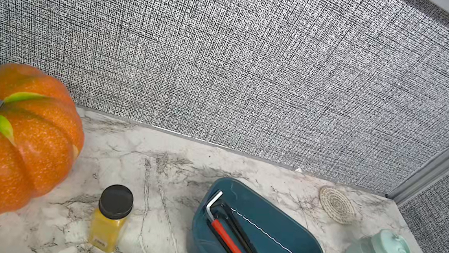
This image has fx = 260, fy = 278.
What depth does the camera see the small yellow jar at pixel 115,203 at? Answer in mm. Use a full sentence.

Along the camera's viewing axis, the small yellow jar at pixel 115,203 is 345 millimetres out.

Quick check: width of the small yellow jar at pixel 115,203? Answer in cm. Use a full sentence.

From the image, the width of the small yellow jar at pixel 115,203 is estimated at 4.1 centimetres.

